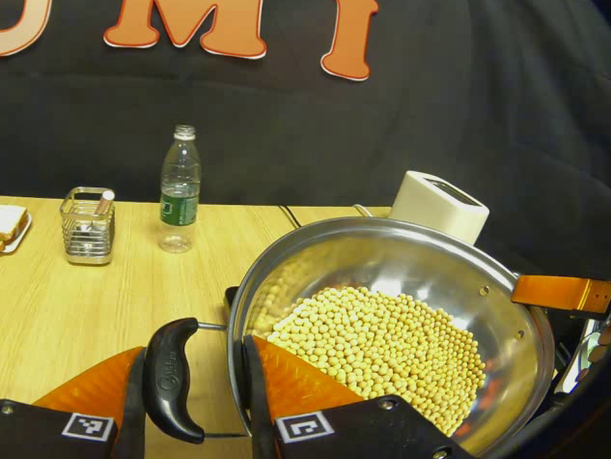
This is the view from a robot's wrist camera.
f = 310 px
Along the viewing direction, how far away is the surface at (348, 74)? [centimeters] 70.5 cm
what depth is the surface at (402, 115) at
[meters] 0.841 m
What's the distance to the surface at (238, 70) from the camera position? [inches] 23.4 in
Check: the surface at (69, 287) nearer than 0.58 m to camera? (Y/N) Y
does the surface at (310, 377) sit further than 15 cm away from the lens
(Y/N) N
